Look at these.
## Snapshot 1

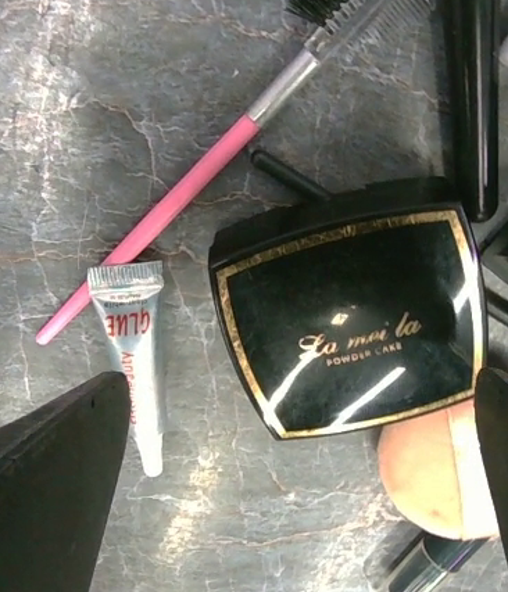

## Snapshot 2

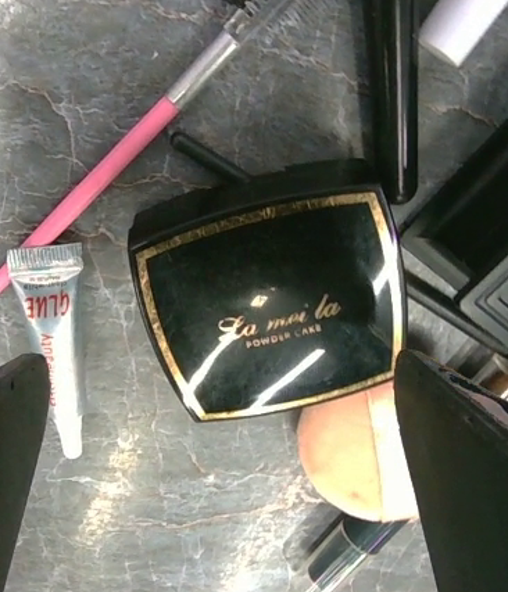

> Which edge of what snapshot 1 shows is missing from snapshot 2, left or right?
left
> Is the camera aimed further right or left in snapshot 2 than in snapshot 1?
right
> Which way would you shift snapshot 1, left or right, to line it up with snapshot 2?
left
